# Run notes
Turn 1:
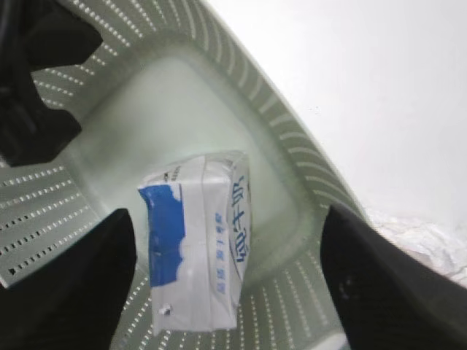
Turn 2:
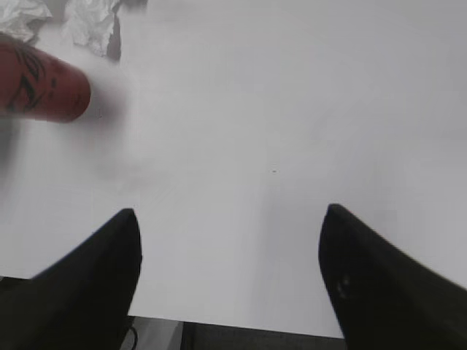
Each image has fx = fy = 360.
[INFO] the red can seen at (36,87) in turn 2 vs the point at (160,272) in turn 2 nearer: red can seen at (36,87) in turn 2
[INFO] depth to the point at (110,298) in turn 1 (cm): 9.9
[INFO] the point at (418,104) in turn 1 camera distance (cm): 32.4
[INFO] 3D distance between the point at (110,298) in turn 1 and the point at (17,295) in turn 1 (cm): 3.1
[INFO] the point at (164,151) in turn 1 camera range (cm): 32.1
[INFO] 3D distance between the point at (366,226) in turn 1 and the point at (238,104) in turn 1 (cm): 22.5
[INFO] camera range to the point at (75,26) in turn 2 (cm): 32.4
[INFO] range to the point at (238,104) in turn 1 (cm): 31.4
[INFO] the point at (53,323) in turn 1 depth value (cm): 6.8
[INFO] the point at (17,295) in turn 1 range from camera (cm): 7.2
